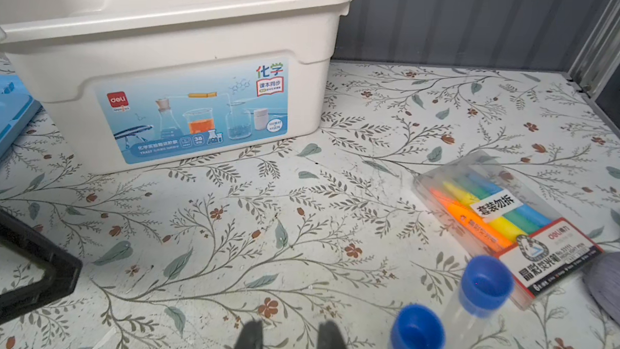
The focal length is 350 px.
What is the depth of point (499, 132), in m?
0.437
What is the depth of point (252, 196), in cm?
36.5
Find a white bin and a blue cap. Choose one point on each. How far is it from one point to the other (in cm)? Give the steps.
White bin: pixel (164, 36), depth ≈ 29.0 cm
Blue cap: pixel (417, 329), depth ≈ 11.3 cm
Offset across the image ≈ 20.5 cm
Depth offset = 29.0 − 11.3 = 17.7 cm
Total distance = √(offset across the image² + depth offset²) = √(20.5² + 17.7²) = 27.1 cm
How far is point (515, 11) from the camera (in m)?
0.533
